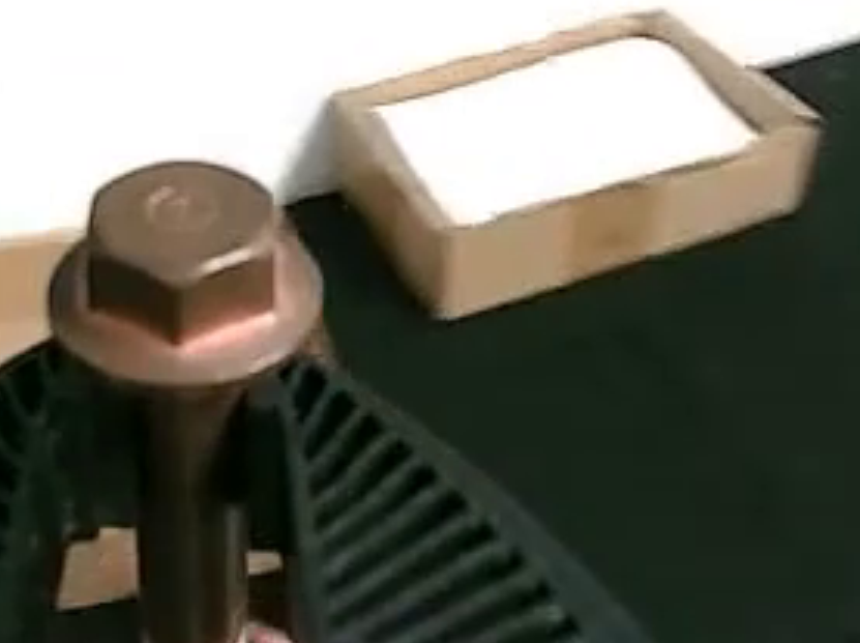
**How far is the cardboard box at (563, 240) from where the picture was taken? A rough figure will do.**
About 57 centimetres.

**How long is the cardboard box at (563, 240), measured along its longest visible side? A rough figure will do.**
About 19 centimetres.

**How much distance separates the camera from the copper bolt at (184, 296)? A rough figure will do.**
About 11 centimetres.

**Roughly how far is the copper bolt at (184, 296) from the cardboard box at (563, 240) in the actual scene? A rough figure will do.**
About 48 centimetres.

